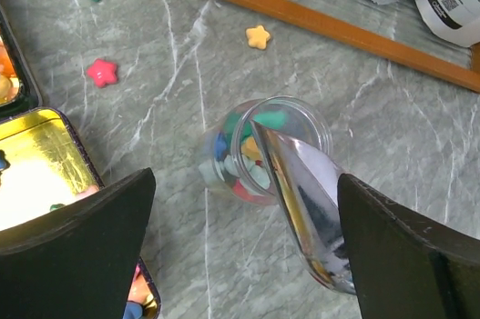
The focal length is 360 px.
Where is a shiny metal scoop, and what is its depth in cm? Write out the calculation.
Position in the image: (305, 174)
Opposite edges: (293, 137), (345, 292)
Size in the image = sqrt((345 - 293)^2 + (292 - 137)^2) = 163 px
Real size: about 7.4 cm
Depth = focal length * real size / size in the image = 360 * 7.4 / 163 = 16.3 cm
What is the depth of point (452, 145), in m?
0.419
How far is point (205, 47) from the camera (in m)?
0.335
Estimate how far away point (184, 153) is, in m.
0.317
